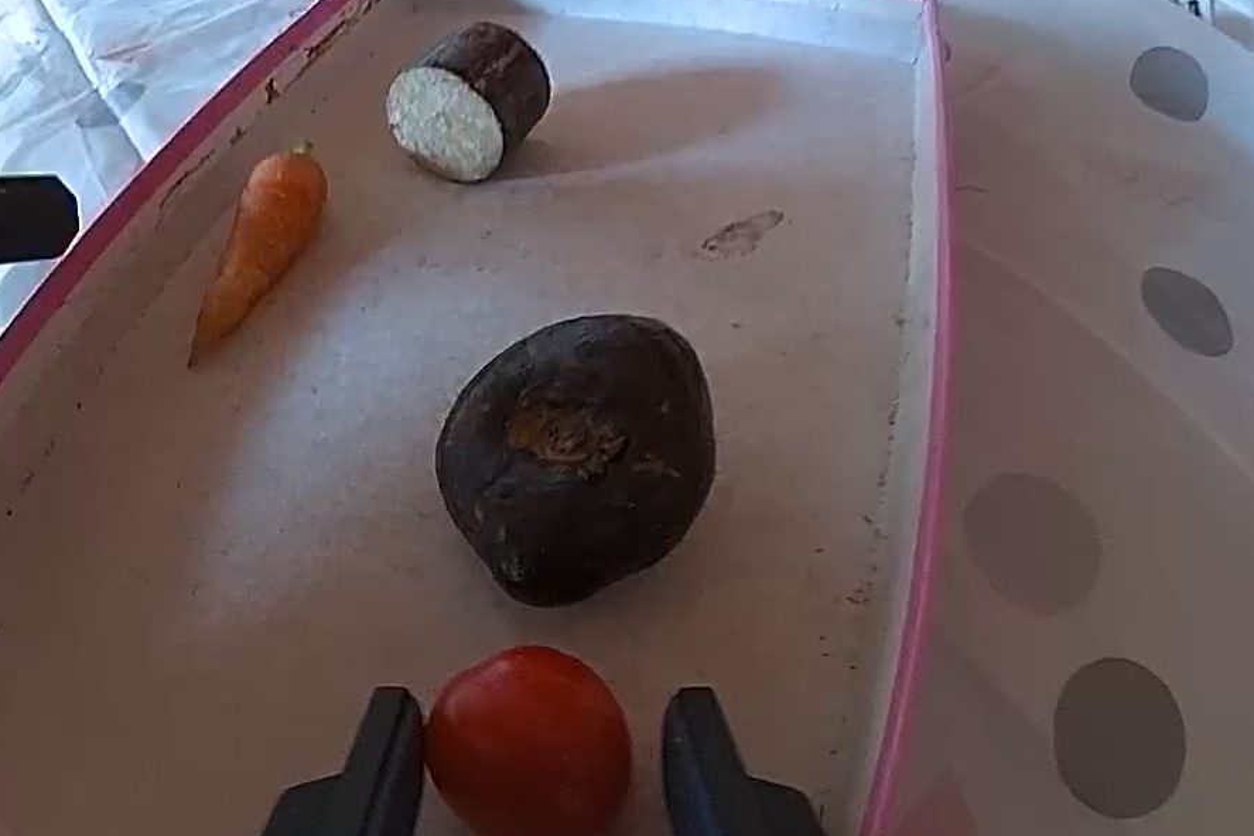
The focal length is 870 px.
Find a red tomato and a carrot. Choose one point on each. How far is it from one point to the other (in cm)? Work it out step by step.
Red tomato: at (533, 749), depth ≈ 10.9 cm
Carrot: at (265, 251), depth ≈ 19.6 cm
Gap across the image ≈ 11.0 cm
Depth gap = 19.6 - 10.9 = 8.7 cm
Distance = √(gap across the image² + depth gap²) = √(11.0² + 8.7²) = 14.0 cm
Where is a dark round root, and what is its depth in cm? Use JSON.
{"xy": [578, 459], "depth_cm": 13.4}
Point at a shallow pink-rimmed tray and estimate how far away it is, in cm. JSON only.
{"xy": [936, 286], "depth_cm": 14.9}
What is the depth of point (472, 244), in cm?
20.5
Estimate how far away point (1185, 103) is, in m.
0.220
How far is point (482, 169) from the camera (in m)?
0.211
